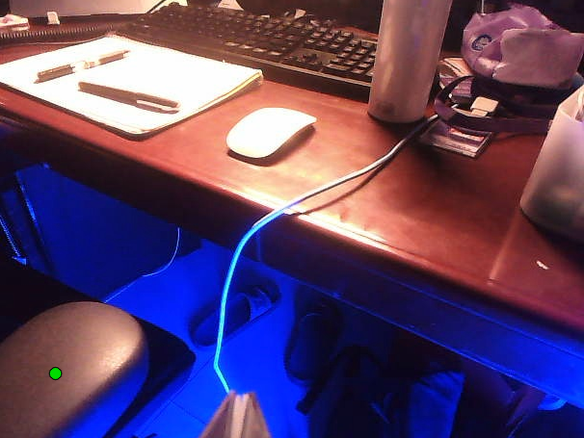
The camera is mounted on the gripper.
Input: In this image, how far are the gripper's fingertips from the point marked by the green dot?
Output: approximately 237 mm
